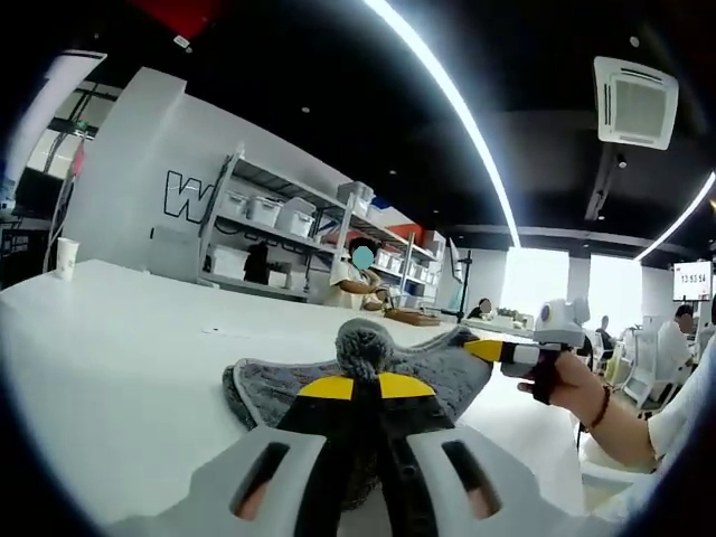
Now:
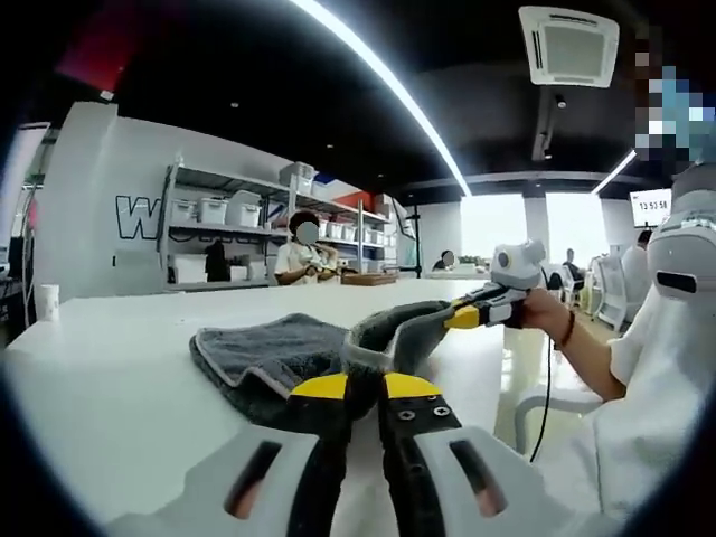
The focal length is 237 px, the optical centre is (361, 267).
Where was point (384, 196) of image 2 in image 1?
[435, 233]
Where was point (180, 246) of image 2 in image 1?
[224, 238]
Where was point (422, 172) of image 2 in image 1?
[476, 215]
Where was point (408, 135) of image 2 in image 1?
[470, 175]
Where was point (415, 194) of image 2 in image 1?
[465, 236]
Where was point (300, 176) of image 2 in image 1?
[358, 196]
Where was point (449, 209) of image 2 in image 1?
[495, 257]
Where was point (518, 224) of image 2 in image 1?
[560, 283]
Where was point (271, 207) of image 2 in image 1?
[323, 221]
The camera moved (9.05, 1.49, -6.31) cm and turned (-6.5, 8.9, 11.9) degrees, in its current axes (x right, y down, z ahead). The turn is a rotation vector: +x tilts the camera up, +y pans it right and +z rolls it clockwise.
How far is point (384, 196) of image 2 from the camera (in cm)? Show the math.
In image 1: (435, 233)
Lens distortion: small
Corrected for the turn = (435, 233) rotated by (6.5, -8.9, -11.9) degrees = (387, 196)
Disparity in x = 387 − 384 = 3 px, too small to triangulate
Depth ≈ 533.3 cm
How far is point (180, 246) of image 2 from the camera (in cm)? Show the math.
In image 1: (224, 238)
Lens distortion: too large to triangulate
Depth ≈ 211.6 cm
